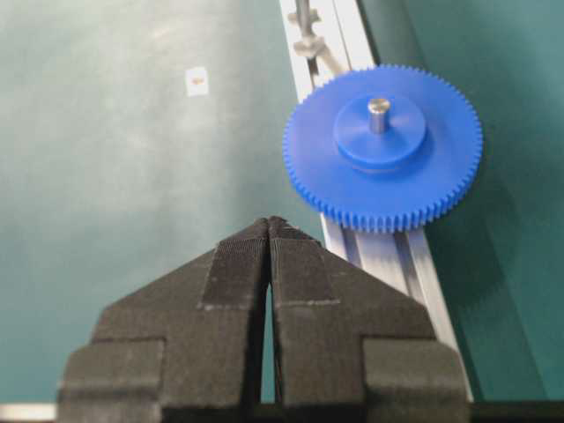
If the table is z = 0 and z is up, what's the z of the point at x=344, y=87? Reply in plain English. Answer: It's 5.6 centimetres up.
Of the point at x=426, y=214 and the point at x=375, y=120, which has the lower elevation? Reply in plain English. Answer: It's the point at x=426, y=214.
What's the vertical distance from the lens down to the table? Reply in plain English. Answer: The camera is at 33.1 centimetres.
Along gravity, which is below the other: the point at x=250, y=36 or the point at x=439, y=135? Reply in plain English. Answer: The point at x=250, y=36 is lower.
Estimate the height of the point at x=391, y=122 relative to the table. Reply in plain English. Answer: Its height is 6.3 centimetres.
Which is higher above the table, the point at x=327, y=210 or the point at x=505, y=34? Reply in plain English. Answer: It's the point at x=327, y=210.
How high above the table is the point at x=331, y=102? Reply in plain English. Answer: It's 5.5 centimetres up.
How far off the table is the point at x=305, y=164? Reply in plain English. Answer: It's 5.1 centimetres up.
